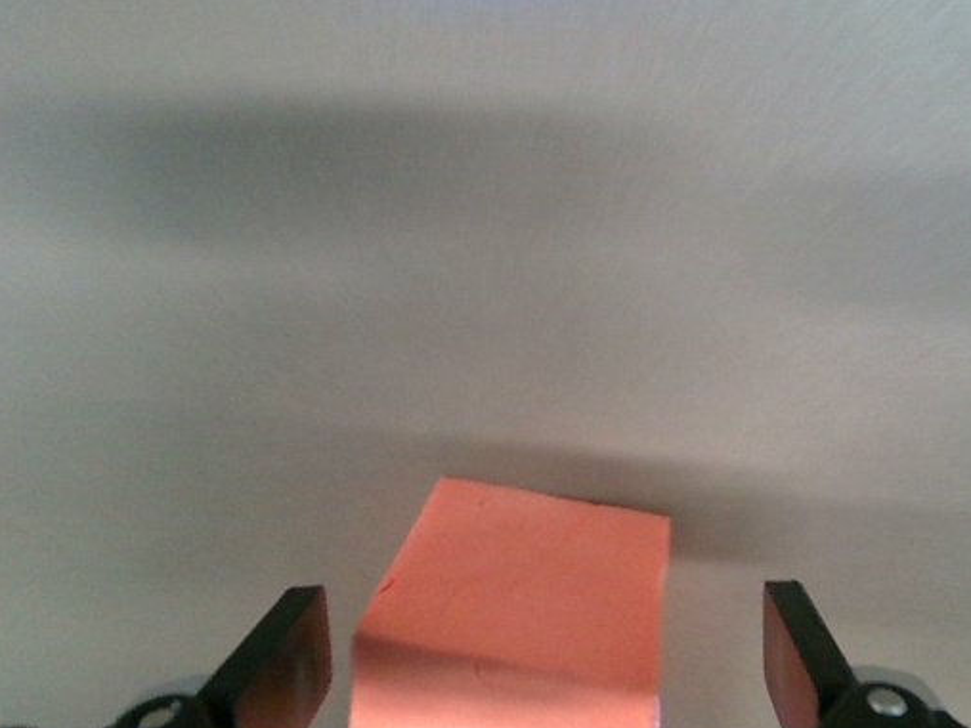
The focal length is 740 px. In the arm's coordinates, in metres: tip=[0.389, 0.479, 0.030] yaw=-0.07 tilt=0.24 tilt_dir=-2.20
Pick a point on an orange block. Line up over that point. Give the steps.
Orange block: at (518, 629)
Where the gripper would land: (548, 593)
Error right in the picture ≈ -0.001 m
Error up in the picture ≈ 0.007 m, after correcting for the viewing angle (in raw pixels, the point is below the landing spot)
Picture right, in the arm's axes = (cos(yaw), sin(yaw)) = (cos(-0.07), sin(-0.07)) = (0.998, -0.070)
Picture up, in the arm's axes = (-sin(yaw), cos(yaw)) = (0.070, 0.998)
Move = error right * picture right + error up * picture up = -0.001 * (0.998, -0.070) + 0.007 * (0.070, 0.998) = (-0.001, 0.007) m
New position = tip + move = (0.389, 0.479) + (-0.001, 0.007) = (0.388, 0.486) m
Length of the move = sqrt((-0.001)^2 + 0.007^2) = 0.007 m
Lined up already (within 0.02 m)? 0.007 < 0.02, so yes
